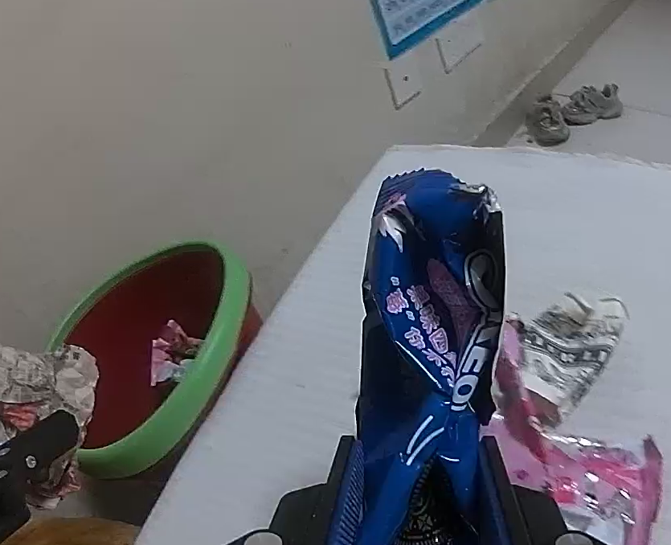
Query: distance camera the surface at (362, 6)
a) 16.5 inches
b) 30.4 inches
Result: b)
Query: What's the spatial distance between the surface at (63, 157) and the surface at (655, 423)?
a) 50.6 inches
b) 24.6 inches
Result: b)
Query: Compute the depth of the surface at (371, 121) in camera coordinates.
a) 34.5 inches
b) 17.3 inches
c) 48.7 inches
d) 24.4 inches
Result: a)
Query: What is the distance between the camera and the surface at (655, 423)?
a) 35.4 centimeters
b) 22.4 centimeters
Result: b)
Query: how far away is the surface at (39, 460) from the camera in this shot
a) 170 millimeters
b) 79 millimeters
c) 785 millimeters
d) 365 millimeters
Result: a)
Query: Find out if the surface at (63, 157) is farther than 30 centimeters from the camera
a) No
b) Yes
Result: b)
